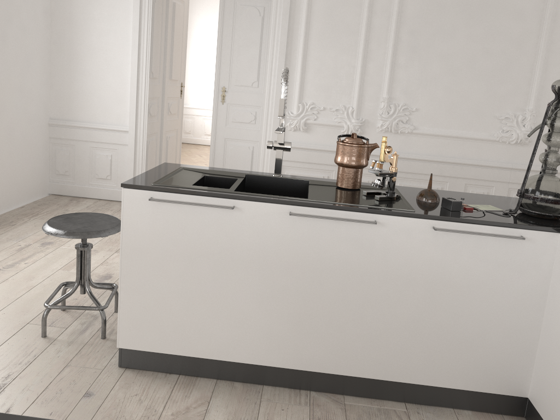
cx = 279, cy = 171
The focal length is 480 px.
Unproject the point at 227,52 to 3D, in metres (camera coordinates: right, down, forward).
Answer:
(-0.59, -1.34, 5.44)

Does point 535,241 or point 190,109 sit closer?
point 535,241

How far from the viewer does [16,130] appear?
455 centimetres

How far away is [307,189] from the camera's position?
2582mm

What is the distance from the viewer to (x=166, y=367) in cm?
226

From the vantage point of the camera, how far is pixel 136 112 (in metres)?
5.02

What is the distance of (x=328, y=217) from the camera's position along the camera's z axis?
2.04 meters

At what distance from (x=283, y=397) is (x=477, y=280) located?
999mm

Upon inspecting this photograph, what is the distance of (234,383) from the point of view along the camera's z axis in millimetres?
2232

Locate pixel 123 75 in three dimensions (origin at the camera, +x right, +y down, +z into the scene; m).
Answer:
(-1.62, -0.99, 5.00)

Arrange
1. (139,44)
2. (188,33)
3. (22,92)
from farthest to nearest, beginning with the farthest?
1. (188,33)
2. (139,44)
3. (22,92)

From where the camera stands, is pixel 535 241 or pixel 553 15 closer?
pixel 535 241

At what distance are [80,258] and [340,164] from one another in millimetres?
1450

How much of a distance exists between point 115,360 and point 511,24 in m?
4.46

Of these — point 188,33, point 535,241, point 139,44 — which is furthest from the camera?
point 188,33

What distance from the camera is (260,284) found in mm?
2153

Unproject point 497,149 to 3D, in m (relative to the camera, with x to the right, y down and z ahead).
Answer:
(2.18, -0.22, 4.85)

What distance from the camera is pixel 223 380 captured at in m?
2.25

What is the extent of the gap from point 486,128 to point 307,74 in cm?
188

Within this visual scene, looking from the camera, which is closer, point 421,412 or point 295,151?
point 421,412

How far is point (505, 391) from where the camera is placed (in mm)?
2155

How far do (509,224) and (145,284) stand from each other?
1.61 meters

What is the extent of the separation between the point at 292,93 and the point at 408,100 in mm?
1168
